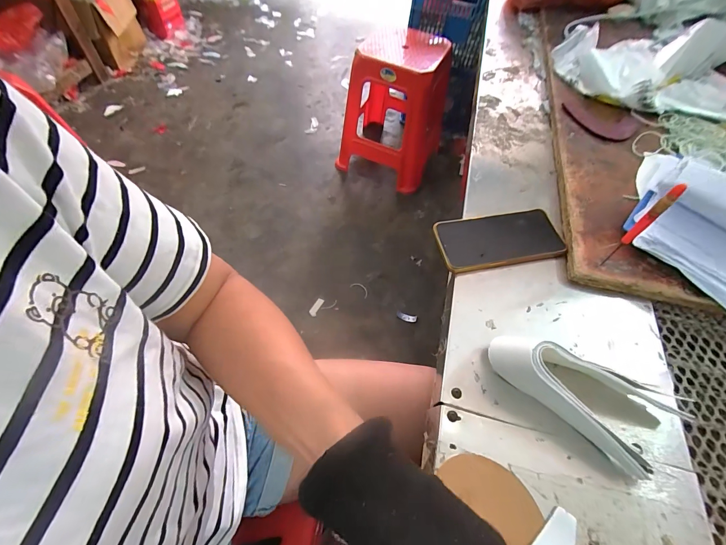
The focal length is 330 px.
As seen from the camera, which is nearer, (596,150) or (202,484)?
(202,484)

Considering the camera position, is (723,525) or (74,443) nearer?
(74,443)

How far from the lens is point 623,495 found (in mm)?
290

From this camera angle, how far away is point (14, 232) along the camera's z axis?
0.137 m

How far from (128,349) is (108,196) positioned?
8.6 centimetres

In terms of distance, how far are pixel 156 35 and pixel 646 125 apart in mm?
2612

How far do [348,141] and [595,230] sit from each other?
1192 millimetres

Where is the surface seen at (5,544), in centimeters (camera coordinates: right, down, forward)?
(-13.6, 10.4, 12.6)

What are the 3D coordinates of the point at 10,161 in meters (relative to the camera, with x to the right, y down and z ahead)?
(-0.148, -0.047, 0.139)

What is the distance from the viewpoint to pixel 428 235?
130.8 centimetres

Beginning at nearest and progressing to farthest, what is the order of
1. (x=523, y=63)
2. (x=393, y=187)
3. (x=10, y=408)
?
1. (x=10, y=408)
2. (x=523, y=63)
3. (x=393, y=187)

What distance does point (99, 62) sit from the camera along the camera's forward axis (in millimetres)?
1737

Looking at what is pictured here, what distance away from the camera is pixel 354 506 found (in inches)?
6.17

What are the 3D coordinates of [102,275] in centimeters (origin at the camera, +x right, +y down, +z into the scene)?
(-13.4, 0.1, 17.0)

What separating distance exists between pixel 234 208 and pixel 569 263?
4.495 ft

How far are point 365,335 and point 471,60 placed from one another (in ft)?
4.080

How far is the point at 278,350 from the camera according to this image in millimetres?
243

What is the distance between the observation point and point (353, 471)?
164 mm

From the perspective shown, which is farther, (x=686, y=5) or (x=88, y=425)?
(x=686, y=5)

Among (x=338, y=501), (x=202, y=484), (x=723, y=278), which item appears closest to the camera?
(x=338, y=501)

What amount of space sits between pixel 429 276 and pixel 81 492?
3.750ft

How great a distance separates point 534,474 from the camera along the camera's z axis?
298 mm

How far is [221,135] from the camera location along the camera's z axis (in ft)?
5.179
